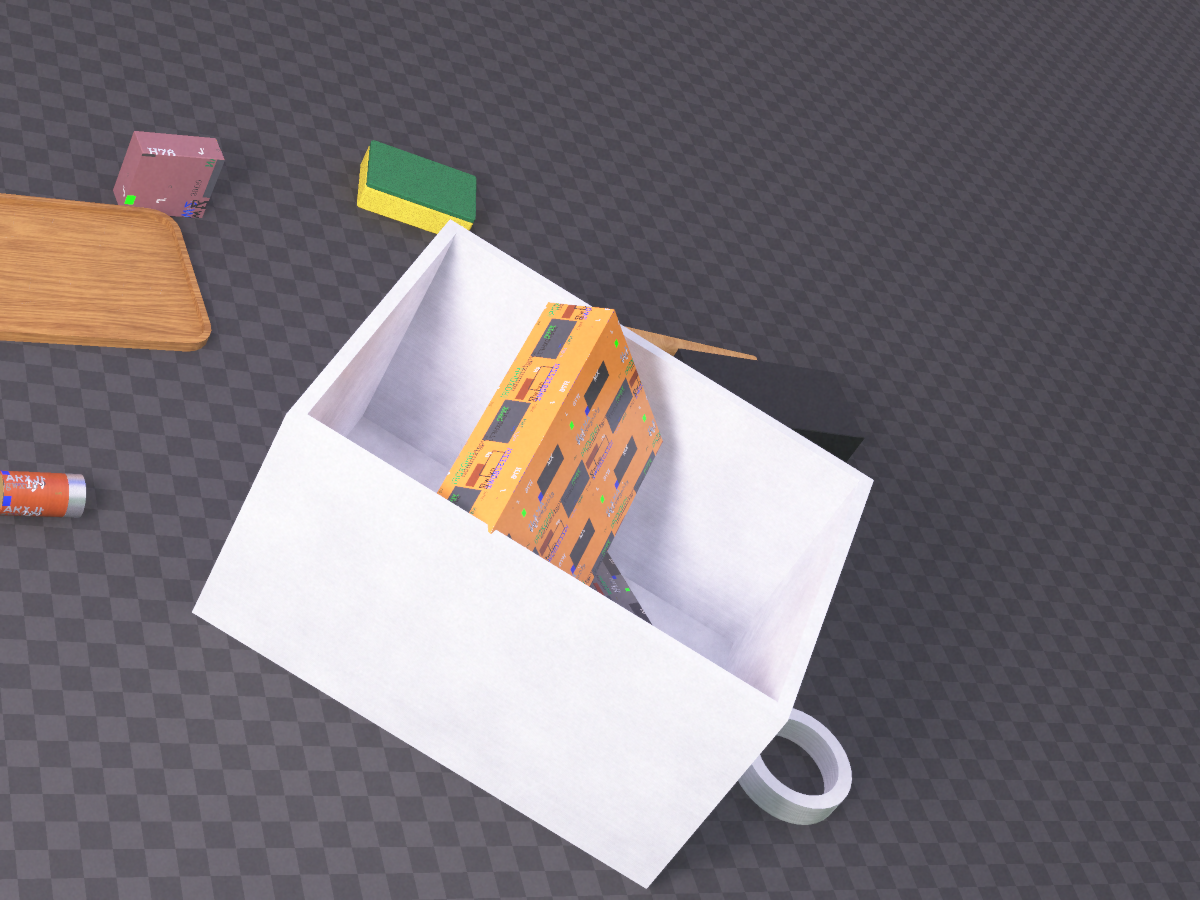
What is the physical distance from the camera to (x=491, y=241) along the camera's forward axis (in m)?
1.92

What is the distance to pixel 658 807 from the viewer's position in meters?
1.39

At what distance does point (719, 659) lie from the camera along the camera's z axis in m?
1.64

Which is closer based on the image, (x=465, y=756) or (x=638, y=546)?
(x=465, y=756)

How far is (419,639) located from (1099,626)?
84.2 centimetres

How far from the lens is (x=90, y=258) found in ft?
5.39

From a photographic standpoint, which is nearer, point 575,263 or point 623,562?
point 623,562

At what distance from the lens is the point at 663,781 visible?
137.2 cm

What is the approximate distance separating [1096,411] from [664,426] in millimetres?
835

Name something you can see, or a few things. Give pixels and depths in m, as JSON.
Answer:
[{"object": "sponge", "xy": [415, 189], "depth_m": 1.867}, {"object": "battery", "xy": [42, 494], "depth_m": 1.407}]

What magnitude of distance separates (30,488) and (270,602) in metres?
0.20

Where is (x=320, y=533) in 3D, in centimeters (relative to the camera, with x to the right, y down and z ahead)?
(-19.7, 5.9, 134.5)

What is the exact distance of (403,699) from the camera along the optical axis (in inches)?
55.52

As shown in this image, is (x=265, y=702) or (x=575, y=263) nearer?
(x=265, y=702)

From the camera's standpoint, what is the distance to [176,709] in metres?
1.36

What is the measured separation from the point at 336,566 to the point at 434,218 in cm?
60.2

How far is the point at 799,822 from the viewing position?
155.2 centimetres

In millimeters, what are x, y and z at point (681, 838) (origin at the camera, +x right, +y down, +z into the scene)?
(60, 284, 1398)
